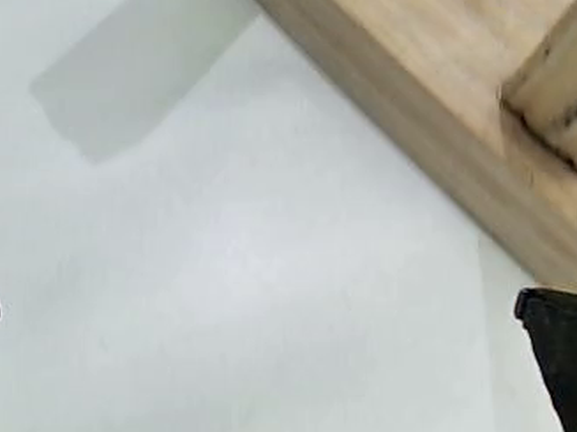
camera range to the spot at pixel x=170, y=66: 185 millimeters.
the spot at pixel x=528, y=30 or the spot at pixel x=551, y=111 farther away: The spot at pixel x=528, y=30.
dist the spot at pixel x=168, y=413 to the spot at pixel x=429, y=74: 118 millimeters.
closer one (the spot at pixel x=168, y=413, the spot at pixel x=327, y=251): The spot at pixel x=168, y=413.
